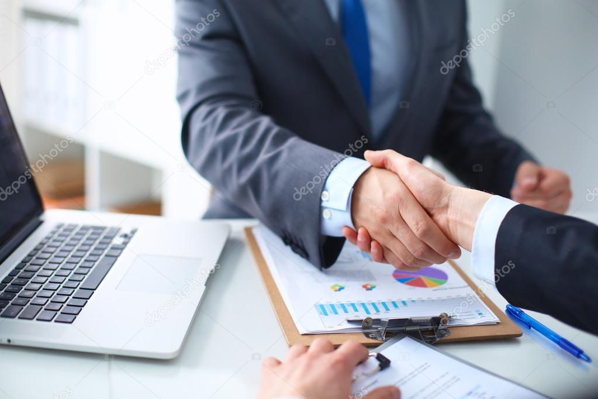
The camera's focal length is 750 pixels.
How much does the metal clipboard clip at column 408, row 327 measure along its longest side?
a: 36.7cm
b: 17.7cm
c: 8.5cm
c
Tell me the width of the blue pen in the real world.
0.9cm.
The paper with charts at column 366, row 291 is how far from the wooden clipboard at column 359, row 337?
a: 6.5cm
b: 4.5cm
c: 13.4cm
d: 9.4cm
d
